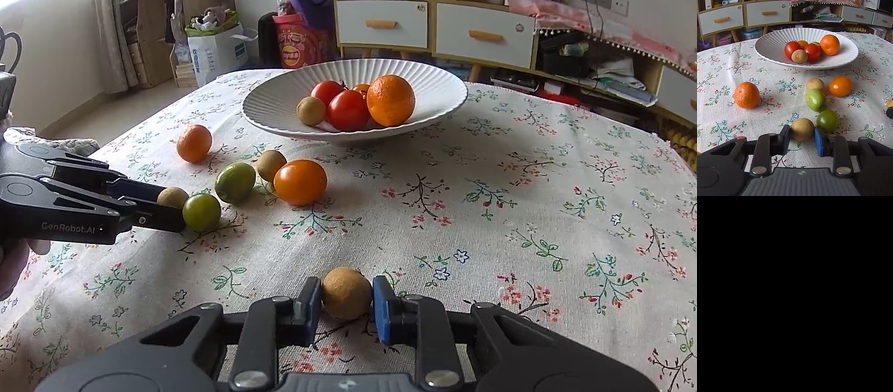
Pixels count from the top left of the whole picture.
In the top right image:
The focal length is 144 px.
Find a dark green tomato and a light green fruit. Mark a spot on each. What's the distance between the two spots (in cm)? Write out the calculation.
Dark green tomato: at (827, 120), depth ≈ 15.8 cm
Light green fruit: at (815, 99), depth ≈ 18.1 cm
Offset in the image plane ≈ 2.6 cm
Depth offset = 18.1 − 15.8 = 2.3 cm
Distance = √(offset in the image plane² + depth offset²) = √(2.6² + 2.3²) = 3.5 cm
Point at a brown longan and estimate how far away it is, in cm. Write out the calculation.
Location: (802, 129)
Edges: (802, 118), (802, 142)
Size in the image = 142 − 118 = 24 px
True size ≈ 2.7 cm
Depth = focal length × true size ÷ size in the image = 144 × 2.7 ÷ 24 = 16.2 cm
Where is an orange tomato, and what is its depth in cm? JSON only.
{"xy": [840, 86], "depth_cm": 20.5}
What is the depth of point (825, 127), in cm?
15.7
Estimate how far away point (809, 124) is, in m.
0.15
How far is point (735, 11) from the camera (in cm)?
87.2
